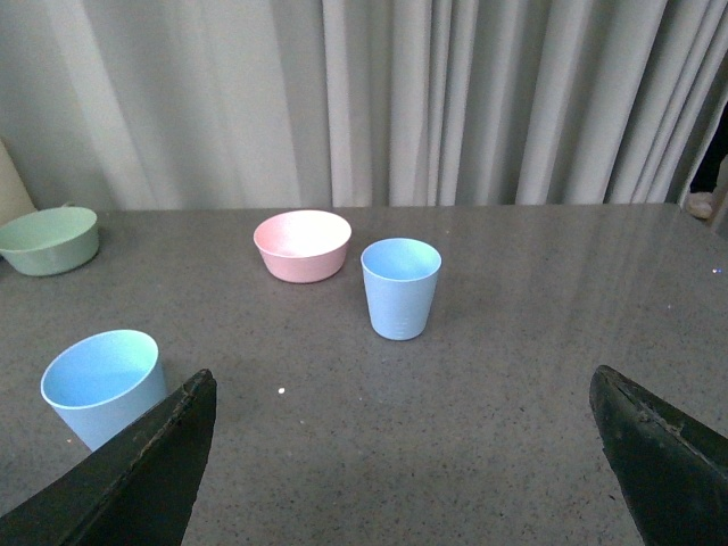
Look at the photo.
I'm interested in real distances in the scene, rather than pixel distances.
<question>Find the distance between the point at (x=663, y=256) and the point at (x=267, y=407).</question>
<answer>I'd say 0.54 meters.</answer>
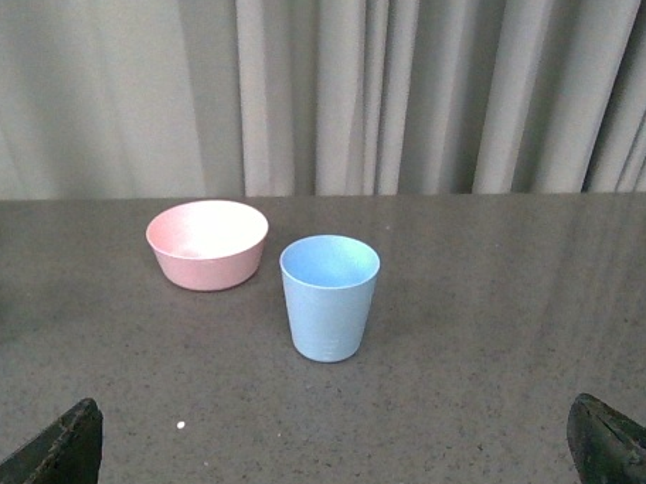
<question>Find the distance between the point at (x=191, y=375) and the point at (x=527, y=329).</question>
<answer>I'd say 0.29 meters.</answer>
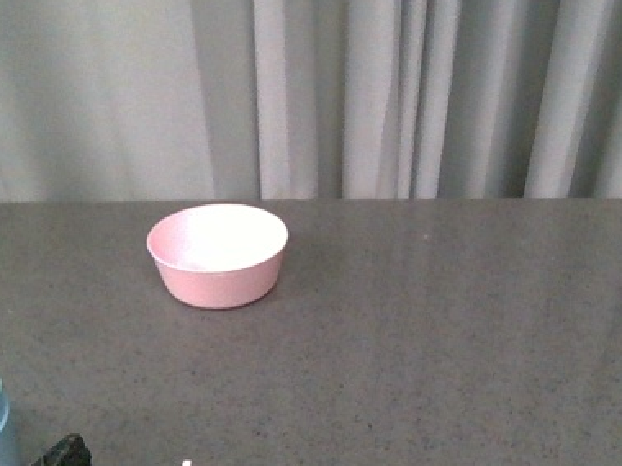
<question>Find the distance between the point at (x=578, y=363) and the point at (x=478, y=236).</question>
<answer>I'd say 0.21 meters.</answer>
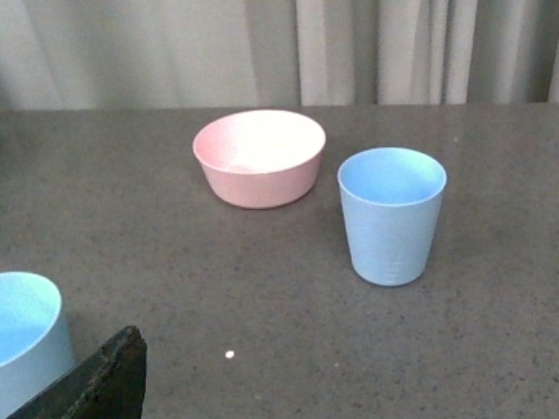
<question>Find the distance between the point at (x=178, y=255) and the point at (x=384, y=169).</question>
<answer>I'd say 0.18 meters.</answer>
